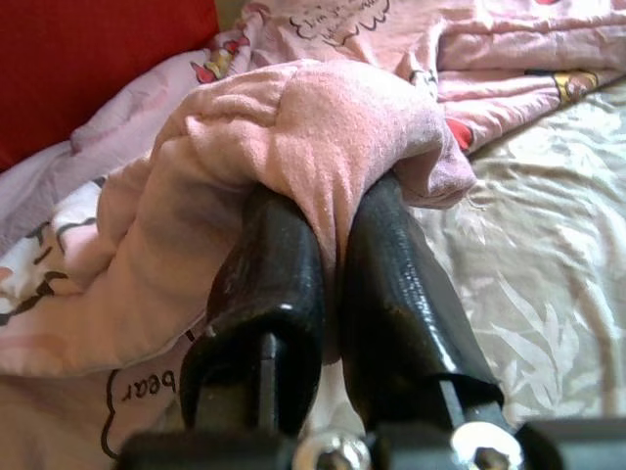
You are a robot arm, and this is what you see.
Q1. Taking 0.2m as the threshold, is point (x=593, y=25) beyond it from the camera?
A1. yep

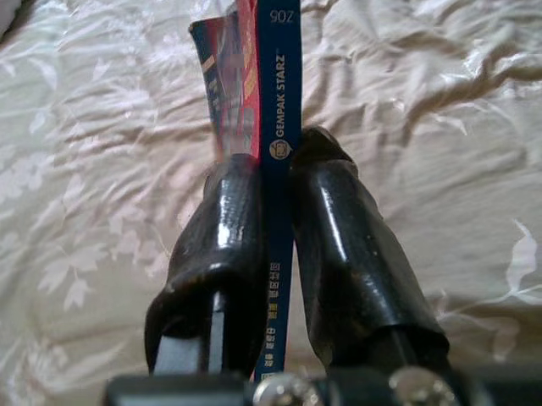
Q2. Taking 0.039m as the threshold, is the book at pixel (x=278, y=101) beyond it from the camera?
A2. yep

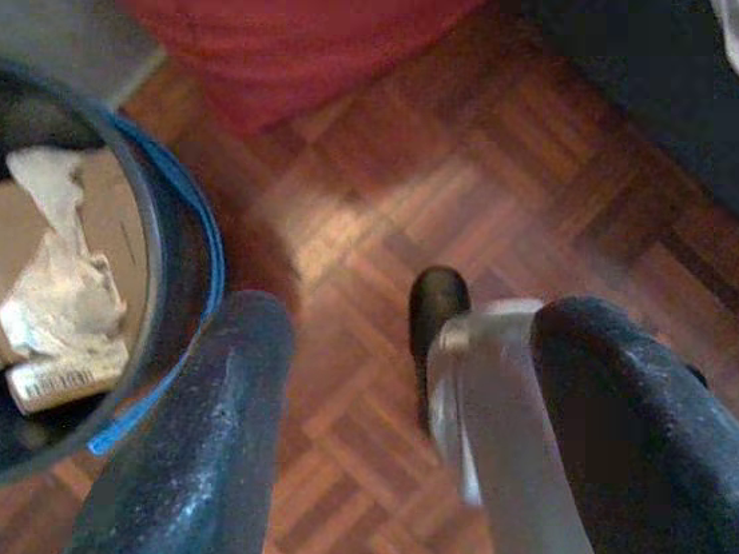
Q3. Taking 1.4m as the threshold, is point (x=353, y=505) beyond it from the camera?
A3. nope

